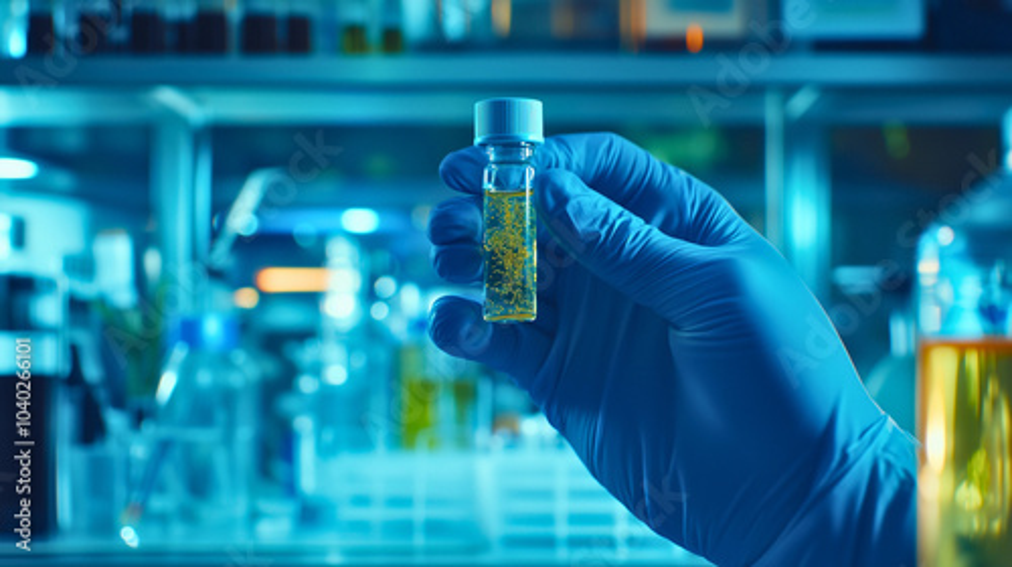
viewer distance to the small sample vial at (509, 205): 17.3 inches
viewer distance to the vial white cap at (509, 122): 16.4 inches
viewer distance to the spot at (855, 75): 25.0 inches
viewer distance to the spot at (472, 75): 25.1 inches
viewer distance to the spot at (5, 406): 25.4 inches
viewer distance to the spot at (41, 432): 25.6 inches
